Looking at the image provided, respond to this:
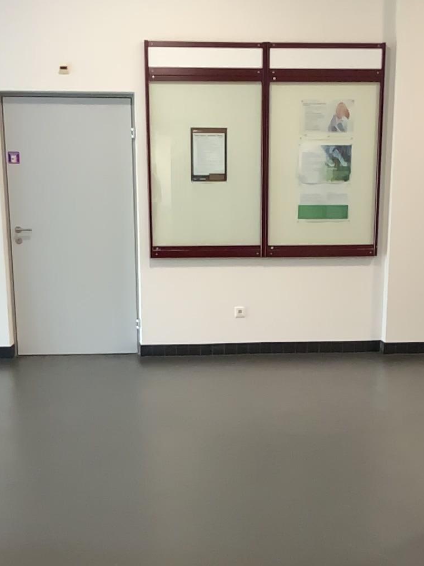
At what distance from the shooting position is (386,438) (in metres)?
4.76

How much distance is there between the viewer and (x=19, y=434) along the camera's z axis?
488cm

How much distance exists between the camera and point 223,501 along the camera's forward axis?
3884 mm

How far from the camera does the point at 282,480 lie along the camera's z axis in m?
4.14
